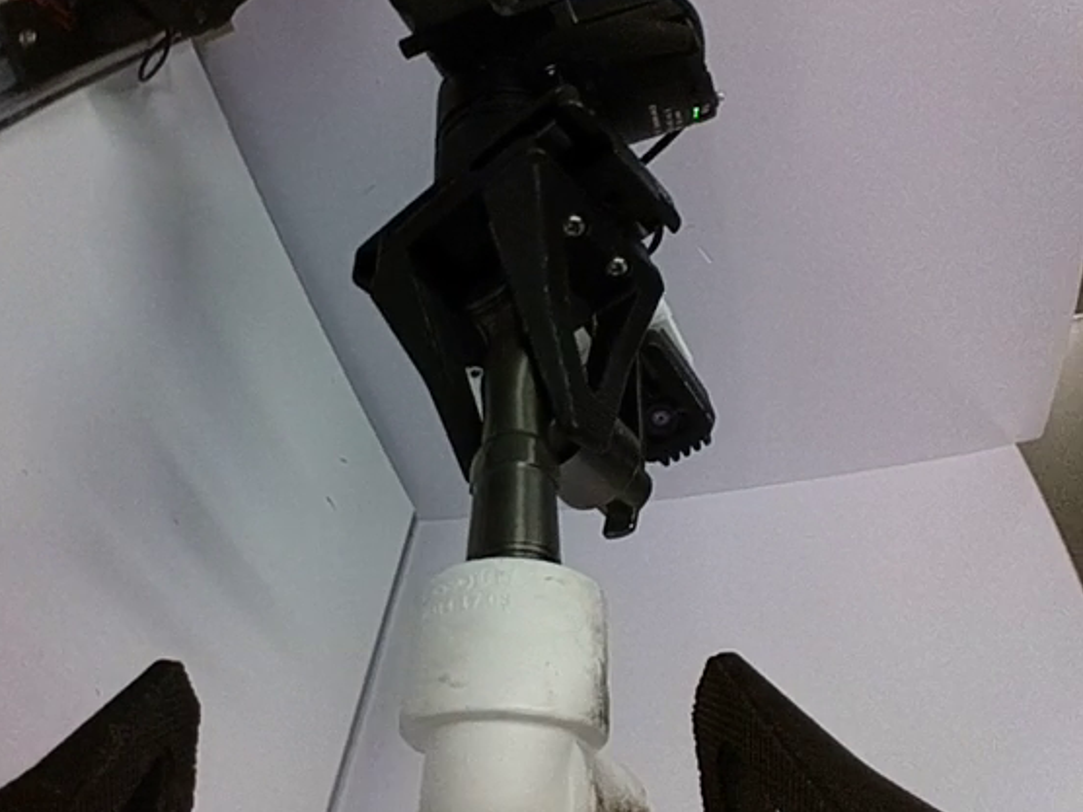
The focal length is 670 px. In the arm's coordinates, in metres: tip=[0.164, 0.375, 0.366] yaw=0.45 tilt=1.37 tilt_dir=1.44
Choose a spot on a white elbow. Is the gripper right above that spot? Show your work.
White elbow: pixel (511, 668)
Where the gripper would land: (461, 693)
Error right in the image: about 0.005 m
Error up in the image: about 0.003 m
Image right, in the arm's axes = (cos(yaw), sin(yaw)) = (cos(0.45), sin(0.45)) = (0.900, 0.435)
Image up, in the arm's axes = (-sin(yaw), cos(yaw)) = (-0.435, 0.900)
Move = error right * image right + error up * image up = 0.005 * (0.900, 0.435) + 0.003 * (-0.435, 0.900) = (0.003, 0.005) m
Target = tip + move = (0.164, 0.375) + (0.003, 0.005) = (0.167, 0.380) m
Distance to move = sqrt(0.003^2 + 0.005^2) = 0.006 m
Lined up (within 0.02 m)? 0.006 < 0.02, so yes
